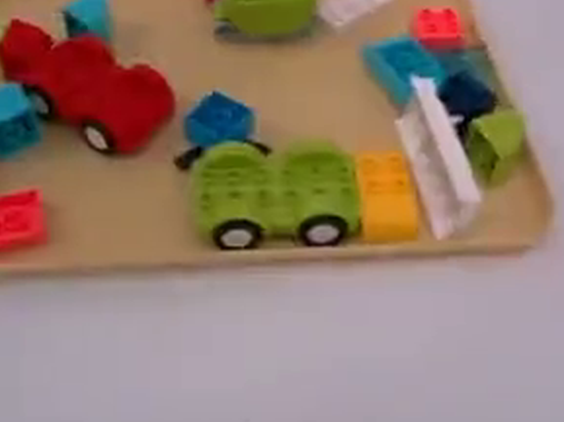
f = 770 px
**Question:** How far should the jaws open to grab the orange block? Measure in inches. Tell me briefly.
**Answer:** Something like 1.4 inches.

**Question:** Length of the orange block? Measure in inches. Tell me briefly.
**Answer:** 2.2 inches.

